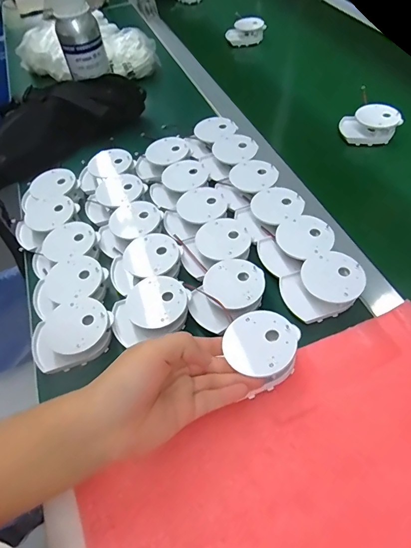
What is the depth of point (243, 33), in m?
0.816
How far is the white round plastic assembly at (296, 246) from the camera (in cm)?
43.1
